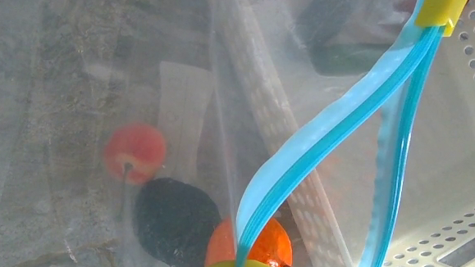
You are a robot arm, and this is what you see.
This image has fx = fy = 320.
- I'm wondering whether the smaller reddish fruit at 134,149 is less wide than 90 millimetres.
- Yes.
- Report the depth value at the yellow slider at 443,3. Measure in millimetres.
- Depth: 89 millimetres.
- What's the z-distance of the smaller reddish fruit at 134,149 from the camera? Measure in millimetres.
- The smaller reddish fruit at 134,149 sits about 259 millimetres away.
